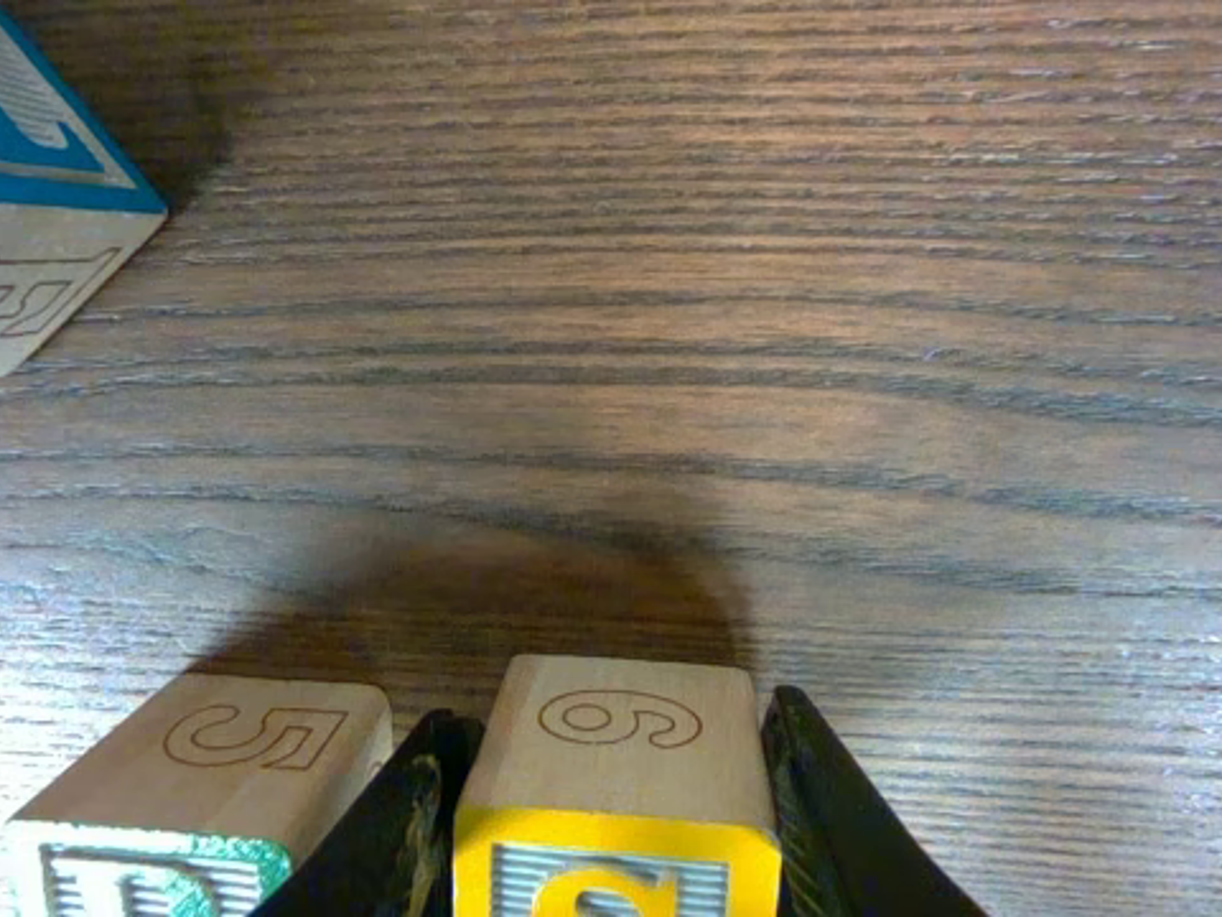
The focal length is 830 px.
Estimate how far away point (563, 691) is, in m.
0.091
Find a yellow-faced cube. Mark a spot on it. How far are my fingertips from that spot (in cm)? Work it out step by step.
Where the fingertips would meet: at (586, 752), depth ≈ 9.5 cm
Yellow-faced cube: at (619, 806), depth ≈ 7.3 cm
Forward = object depth − fingertip depth = 7.3 − 9.5 = -2.2 cm
Right of the fingertips ≈ 0.3 cm
Down from the fingertips ≈ -0.3 cm
Distance = √(forward² + right² + down²) = √((-2.2)² + 0.3² + (-0.3)²) = 2.2 cm
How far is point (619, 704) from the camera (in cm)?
8.9
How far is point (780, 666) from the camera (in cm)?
10.4
